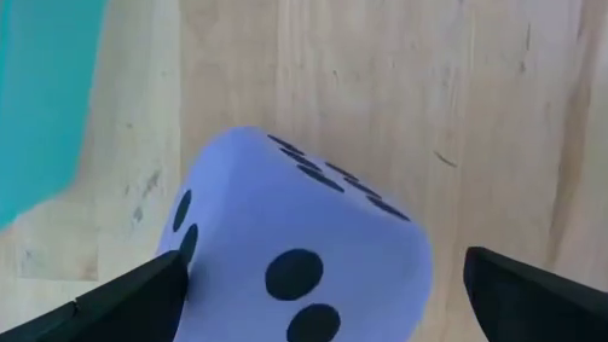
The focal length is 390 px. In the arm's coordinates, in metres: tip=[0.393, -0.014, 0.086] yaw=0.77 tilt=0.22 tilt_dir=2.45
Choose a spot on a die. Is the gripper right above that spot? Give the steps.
Die: at (305, 250)
Where the gripper would land: (324, 260)
Offset right in the picture ~ -0.005 m
Offset up in the picture ~ 0.003 m
Picture right, in the arm's axes = (cos(yaw), sin(yaw)) = (cos(0.77), sin(0.77)) = (0.718, 0.696)
Picture up, in the arm's axes = (-sin(yaw), cos(yaw)) = (-0.696, 0.718)
Move = offset right * picture right + offset up * picture up = -0.005 * (0.718, 0.696) + 0.003 * (-0.696, 0.718) = (-0.006, -0.001) m
Target = tip + move = (0.393, -0.014) + (-0.006, -0.001) = (0.387, -0.015) m
Distance to move = sqrt((-0.006)**2 + (-0.001)**2) = 0.006 m
Lined up (within 0.02 m)? 0.006 < 0.02, so yes
